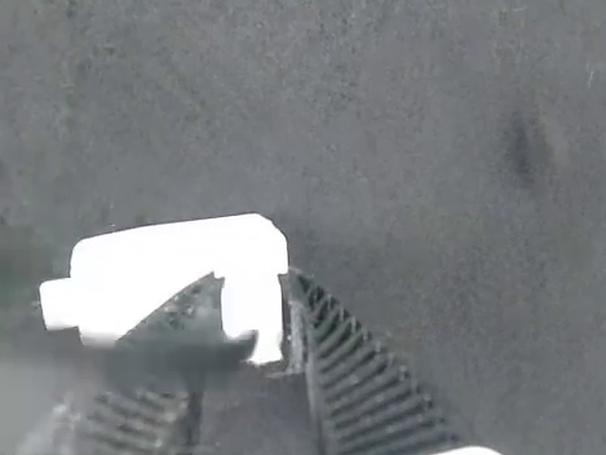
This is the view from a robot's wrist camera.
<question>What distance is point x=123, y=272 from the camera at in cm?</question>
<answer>13.3 centimetres</answer>
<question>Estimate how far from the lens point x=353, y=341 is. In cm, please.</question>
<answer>10.6 centimetres</answer>
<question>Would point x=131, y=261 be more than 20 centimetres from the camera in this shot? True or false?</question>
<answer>false</answer>
